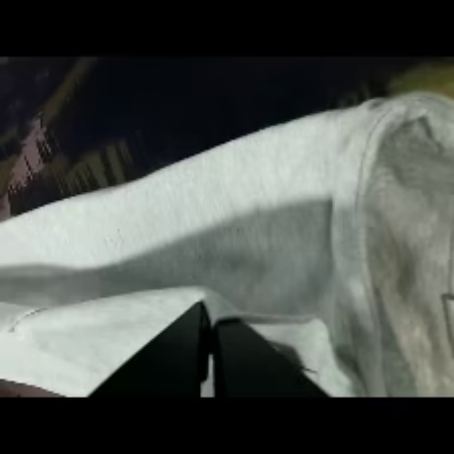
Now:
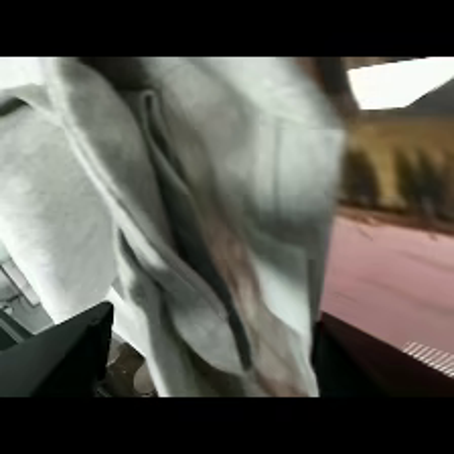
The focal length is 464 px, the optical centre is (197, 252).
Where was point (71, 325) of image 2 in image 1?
on the gripper
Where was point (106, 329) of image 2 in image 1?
on the gripper
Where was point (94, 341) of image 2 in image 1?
on the gripper
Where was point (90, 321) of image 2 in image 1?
on the gripper
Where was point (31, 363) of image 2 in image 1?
on the gripper
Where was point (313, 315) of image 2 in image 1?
on the gripper
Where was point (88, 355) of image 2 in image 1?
on the gripper
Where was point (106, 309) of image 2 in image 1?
on the gripper
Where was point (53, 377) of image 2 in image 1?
on the gripper
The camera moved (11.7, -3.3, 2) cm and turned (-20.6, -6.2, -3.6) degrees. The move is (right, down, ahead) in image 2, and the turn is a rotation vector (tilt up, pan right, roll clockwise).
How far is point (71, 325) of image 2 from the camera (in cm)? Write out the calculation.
In image 1: it moves with the camera, so can't triangulate
Estimated depth ~ 14.0 cm
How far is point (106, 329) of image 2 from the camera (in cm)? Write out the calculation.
In image 1: it moves with the camera, so can't triangulate
Estimated depth ~ 15.8 cm
